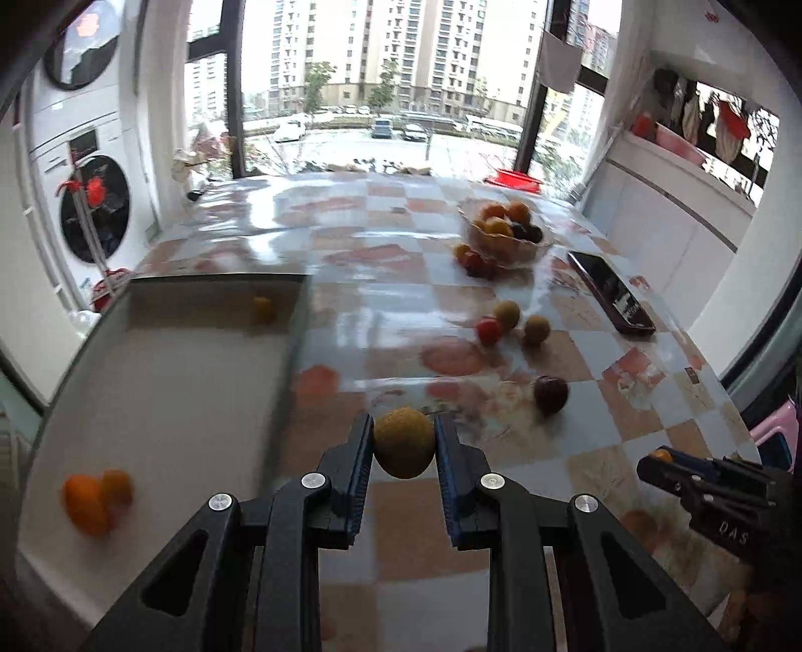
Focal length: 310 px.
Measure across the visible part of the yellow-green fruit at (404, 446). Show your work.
Real size ≈ 2.7 cm
Opposite edges: (404, 406), (404, 479)
Size in pixels = 479 − 406 = 73 px
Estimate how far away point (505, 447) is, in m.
0.186
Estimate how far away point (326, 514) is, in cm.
7.1
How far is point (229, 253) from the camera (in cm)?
31.7
